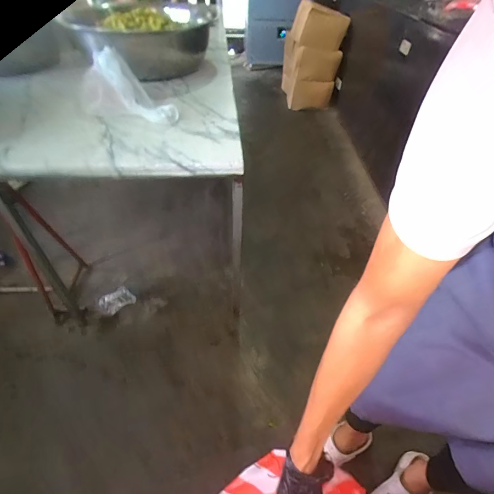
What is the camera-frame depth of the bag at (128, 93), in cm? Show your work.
Edges: (94, 52), (171, 124)
Physical size across the line of sight: about 27.8 cm
Size in the image = sqrt((171 - 94)^2 + (124 - 52)^2) = 105 px
Focal length: about 310 px
Depth = focal length * physical size / size in the image = 310 * 27.8 / 105 = 82.1 cm
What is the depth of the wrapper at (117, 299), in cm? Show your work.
Edges: (98, 311), (131, 292)
Physical size across the line of sight: about 14.7 cm
Size in the image = sqrt((131 - 98)^2 + (311 - 292)^2) = 38 px
Depth = focal length * physical size / size in the image = 310 * 14.7 / 38 = 119.9 cm
